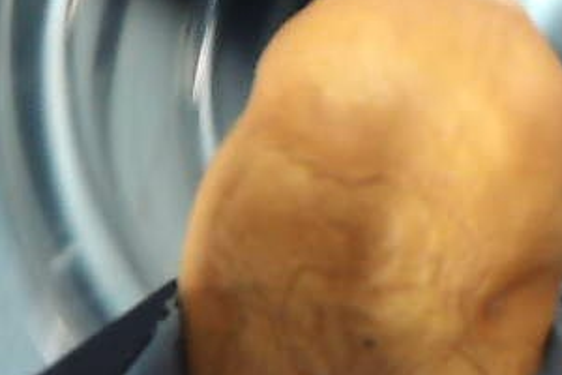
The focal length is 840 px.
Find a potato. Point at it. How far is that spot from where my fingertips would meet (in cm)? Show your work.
Where the fingertips would meet: pixel (371, 301), depth ≈ 13.4 cm
Potato: pixel (392, 210), depth ≈ 10.4 cm
Forward = object depth - fingertip depth = 10.4 - 13.4 = -3.0 cm
Right of the fingertips ≈ 0.3 cm
Down from the fingertips ≈ -1.7 cm
Total distance = √(forward² + right² + down²) = √((-3.0)² + 0.3² + (-1.7)²) = 3.5 cm
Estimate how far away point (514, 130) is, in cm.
10.6
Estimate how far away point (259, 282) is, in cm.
10.8
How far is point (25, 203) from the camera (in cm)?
22.1
